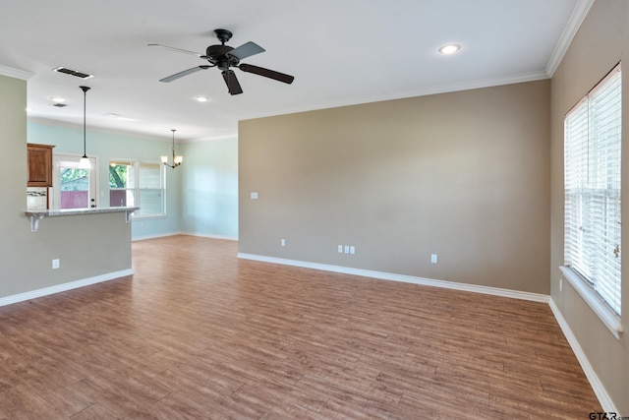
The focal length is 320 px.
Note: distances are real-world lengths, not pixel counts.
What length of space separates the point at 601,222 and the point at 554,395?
3.94 feet

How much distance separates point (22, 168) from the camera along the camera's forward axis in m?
3.84

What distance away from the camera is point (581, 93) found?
8.41 feet

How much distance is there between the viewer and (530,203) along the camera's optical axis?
387cm

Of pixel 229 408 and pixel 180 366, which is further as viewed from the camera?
pixel 180 366

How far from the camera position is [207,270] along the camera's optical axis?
524 centimetres

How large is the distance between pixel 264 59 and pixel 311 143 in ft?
6.94

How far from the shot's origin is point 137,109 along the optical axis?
5.56 metres

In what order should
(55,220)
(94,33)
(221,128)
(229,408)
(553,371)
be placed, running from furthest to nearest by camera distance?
(221,128), (55,220), (94,33), (553,371), (229,408)

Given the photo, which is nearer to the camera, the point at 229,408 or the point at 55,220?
the point at 229,408

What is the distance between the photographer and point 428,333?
2.96 meters

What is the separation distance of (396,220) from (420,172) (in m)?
0.77

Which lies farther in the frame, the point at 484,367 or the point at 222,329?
the point at 222,329

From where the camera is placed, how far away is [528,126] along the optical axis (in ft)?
12.6

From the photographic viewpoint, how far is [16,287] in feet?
12.5

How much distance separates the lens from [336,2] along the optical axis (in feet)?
7.82

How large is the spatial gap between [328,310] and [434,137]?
275 centimetres

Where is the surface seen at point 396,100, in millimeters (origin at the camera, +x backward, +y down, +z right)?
(-4637, -1600, 1204)

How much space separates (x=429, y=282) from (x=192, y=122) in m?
5.54

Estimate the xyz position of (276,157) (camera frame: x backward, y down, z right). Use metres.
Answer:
(-5.80, -0.96, -0.69)

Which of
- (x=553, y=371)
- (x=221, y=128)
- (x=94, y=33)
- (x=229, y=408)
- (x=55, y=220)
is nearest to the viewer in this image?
(x=229, y=408)

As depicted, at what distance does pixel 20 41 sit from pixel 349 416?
14.0 feet

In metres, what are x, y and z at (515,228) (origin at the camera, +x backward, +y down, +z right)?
(-3.95, 0.23, 2.51)
